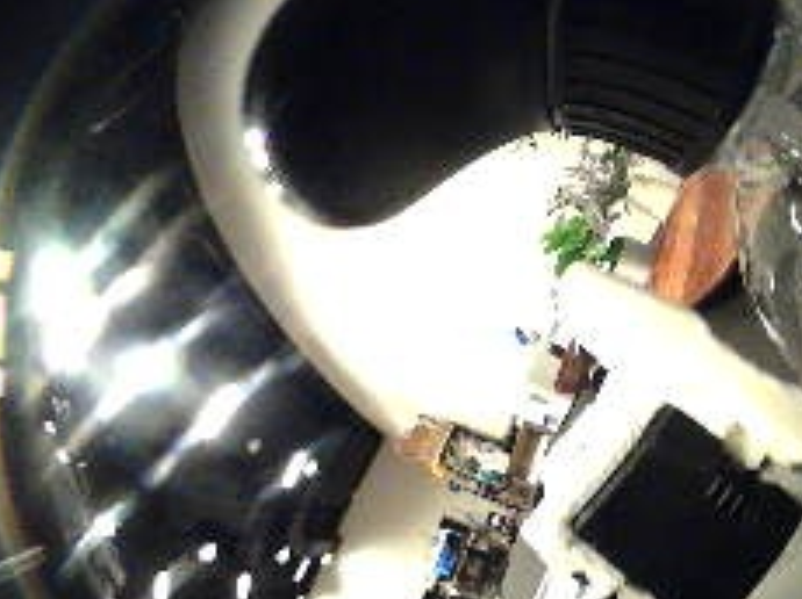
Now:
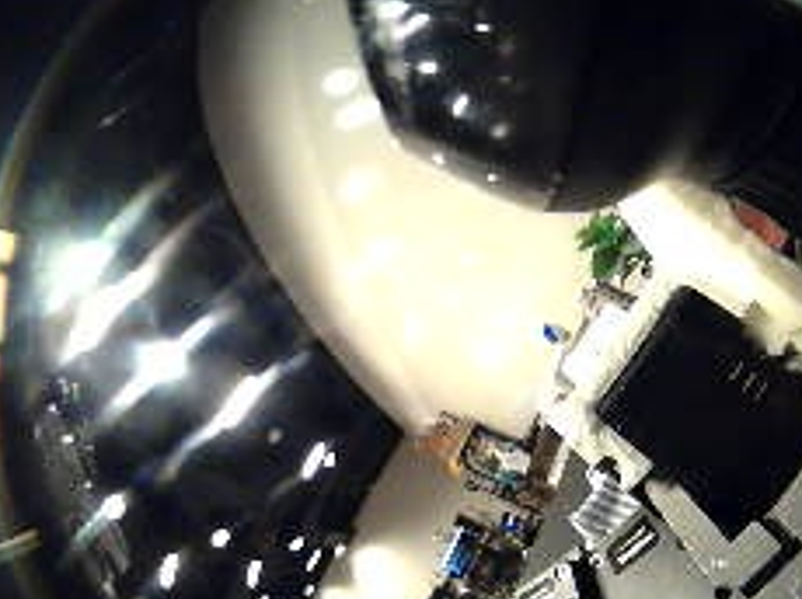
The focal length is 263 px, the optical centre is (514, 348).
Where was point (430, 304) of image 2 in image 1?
[403, 307]
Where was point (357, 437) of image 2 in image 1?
[336, 442]
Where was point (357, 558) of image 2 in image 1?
[344, 566]
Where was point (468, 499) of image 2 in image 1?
[452, 500]
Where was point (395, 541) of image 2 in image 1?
[382, 544]
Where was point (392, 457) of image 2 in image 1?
[373, 462]
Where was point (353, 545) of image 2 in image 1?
[340, 552]
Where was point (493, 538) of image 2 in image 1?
[479, 538]
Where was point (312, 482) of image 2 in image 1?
[294, 491]
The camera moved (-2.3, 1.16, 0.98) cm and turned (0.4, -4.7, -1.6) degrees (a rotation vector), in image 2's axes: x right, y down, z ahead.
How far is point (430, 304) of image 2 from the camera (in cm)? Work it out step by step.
In image 1: (403, 307)
Lens distortion: small
Without the rotation = (403, 307) rotated by (-0.4, 4.7, 1.6) degrees = (429, 307)
Shift in y = 307 - 304 = 3 px, too small to triangulate
Estimated depth ≈ 142.0 cm
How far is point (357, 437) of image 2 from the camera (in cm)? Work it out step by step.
In image 1: (336, 442)
Lens distortion: too large to triangulate
Estimated depth ≈ 450.8 cm
